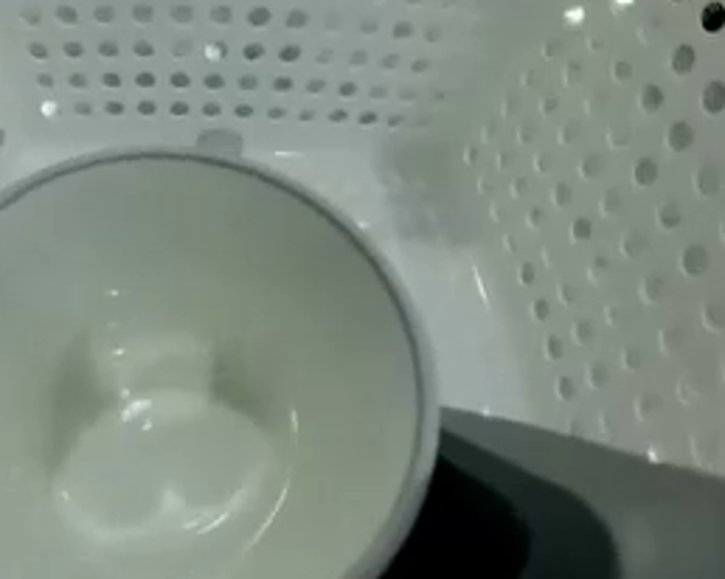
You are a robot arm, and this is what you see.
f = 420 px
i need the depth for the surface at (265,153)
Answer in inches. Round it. 8 inches.
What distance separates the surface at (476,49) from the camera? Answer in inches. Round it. 7 inches.
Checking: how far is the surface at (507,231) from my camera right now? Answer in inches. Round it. 8 inches.
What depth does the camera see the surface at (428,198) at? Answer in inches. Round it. 9 inches.
